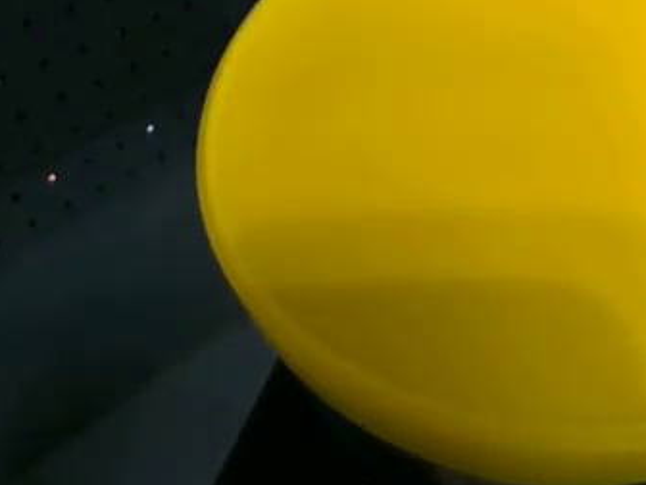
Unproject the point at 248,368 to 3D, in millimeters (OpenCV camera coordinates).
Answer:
(-42, 76, 385)

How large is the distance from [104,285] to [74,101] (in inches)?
4.77

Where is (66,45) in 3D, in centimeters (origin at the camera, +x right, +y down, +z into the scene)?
(-15.5, -12.0, 42.7)

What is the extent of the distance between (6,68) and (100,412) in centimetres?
21.0

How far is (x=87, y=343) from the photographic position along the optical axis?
0.411 metres

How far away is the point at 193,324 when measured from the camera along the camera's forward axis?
0.414 m

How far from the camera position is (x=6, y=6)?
0.397 meters

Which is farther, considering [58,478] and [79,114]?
[79,114]

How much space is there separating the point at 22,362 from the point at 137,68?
0.679 ft

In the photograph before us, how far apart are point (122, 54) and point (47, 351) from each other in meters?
0.198

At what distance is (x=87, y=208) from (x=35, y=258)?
48 mm

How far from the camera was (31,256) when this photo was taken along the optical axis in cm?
46.4

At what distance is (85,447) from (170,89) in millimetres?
256

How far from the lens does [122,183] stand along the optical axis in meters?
0.491

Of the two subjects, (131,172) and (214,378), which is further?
(131,172)

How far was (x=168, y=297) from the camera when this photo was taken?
43.1 cm

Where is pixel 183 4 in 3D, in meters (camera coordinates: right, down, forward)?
(-0.092, -0.163, 0.467)

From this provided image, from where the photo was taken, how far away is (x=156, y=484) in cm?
34.0

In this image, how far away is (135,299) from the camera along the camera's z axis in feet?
1.419

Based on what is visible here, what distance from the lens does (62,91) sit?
437 mm
